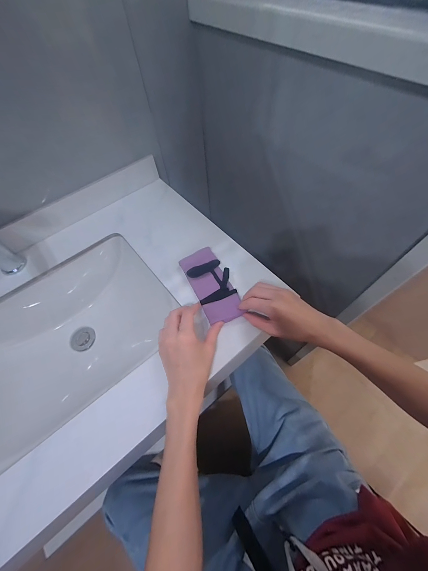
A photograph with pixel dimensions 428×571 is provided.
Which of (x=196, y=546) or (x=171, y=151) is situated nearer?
(x=196, y=546)

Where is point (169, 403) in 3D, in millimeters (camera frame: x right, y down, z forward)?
(-64, 169, 320)

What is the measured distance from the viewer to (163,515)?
0.27 m

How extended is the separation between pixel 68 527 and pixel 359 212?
3.544 feet

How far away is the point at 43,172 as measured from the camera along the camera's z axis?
0.45 m

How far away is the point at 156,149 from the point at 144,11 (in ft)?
0.72

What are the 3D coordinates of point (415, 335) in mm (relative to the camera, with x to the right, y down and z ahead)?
(898, 221, 997)

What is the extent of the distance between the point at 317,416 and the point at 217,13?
2.689 ft

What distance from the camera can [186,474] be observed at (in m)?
0.29

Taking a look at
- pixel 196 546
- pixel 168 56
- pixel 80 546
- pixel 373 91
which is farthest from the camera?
pixel 80 546

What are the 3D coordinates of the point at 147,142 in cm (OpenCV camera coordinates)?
(-15.9, -34.1, 53.3)

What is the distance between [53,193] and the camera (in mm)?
478

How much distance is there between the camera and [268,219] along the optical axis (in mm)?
630

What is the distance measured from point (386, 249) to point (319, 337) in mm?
245

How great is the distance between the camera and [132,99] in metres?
0.46

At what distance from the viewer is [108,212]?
557 mm

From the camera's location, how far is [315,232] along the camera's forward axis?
54.1cm

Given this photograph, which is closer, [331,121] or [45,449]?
[45,449]

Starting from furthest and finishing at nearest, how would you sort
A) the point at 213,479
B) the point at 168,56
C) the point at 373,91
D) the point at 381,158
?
the point at 213,479
the point at 168,56
the point at 381,158
the point at 373,91

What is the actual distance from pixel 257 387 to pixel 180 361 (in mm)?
361

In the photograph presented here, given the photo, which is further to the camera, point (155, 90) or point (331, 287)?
point (331, 287)

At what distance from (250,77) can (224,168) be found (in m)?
0.24

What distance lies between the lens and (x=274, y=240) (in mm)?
660
